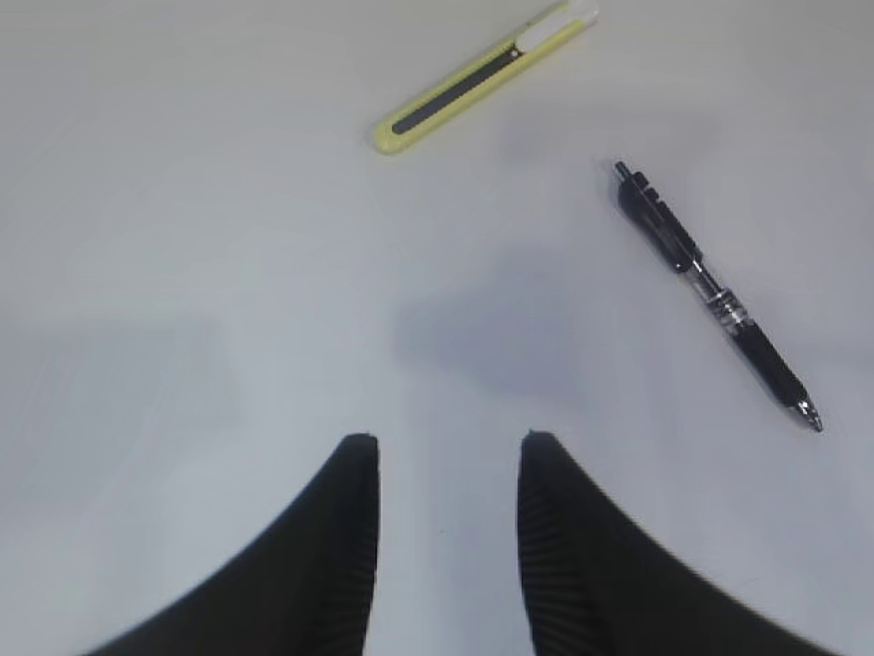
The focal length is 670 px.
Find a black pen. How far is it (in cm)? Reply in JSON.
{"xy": [717, 293], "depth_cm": 30.1}
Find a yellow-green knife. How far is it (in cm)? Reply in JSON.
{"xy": [485, 77], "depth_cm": 31.1}
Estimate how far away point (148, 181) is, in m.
0.289
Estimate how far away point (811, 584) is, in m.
0.285
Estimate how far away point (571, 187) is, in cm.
31.2
